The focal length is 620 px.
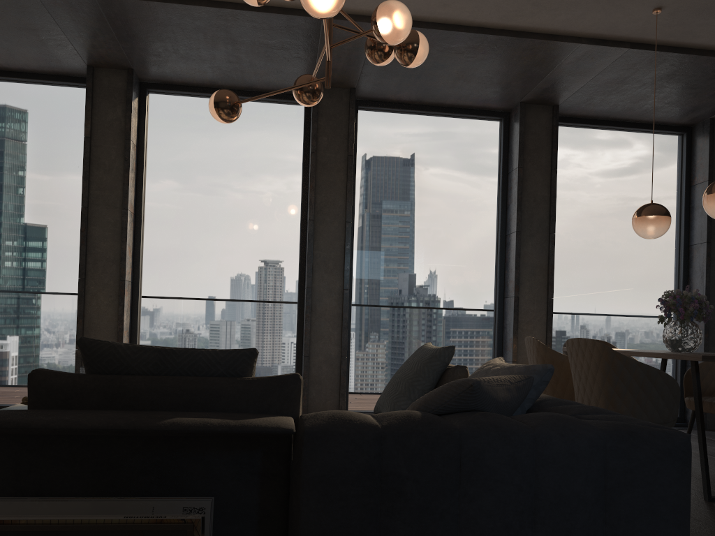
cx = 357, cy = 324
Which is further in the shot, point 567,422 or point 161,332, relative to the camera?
point 161,332

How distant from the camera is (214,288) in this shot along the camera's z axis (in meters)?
5.62

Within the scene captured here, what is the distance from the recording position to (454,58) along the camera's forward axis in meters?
4.86

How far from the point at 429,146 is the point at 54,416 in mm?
4935

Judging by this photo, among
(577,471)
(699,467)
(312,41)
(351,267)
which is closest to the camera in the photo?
(577,471)

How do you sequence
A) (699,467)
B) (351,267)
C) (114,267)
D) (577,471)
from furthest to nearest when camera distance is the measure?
1. (351,267)
2. (114,267)
3. (699,467)
4. (577,471)

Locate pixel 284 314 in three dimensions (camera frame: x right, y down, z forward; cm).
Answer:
(-67, -9, 570)

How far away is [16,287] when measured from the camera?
540 cm

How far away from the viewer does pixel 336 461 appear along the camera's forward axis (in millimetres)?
1589

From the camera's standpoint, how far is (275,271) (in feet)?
18.7

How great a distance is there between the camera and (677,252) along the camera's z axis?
6210mm

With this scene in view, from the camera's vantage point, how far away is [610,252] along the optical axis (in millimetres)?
6118

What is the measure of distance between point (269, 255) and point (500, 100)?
257 cm

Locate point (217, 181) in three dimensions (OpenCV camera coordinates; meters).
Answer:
(-1.28, -1.31, 5.63)

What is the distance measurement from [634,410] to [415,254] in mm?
3070

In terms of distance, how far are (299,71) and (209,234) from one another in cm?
163

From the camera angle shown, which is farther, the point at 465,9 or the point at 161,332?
the point at 161,332

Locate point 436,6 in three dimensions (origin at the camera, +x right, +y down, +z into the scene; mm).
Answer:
(533, -2160, 4188)

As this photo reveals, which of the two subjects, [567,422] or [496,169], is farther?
[496,169]

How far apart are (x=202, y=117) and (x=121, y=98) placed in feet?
2.29

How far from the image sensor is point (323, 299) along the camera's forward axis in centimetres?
548

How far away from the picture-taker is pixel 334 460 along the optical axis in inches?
62.6

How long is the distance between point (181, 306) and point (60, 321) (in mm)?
1047
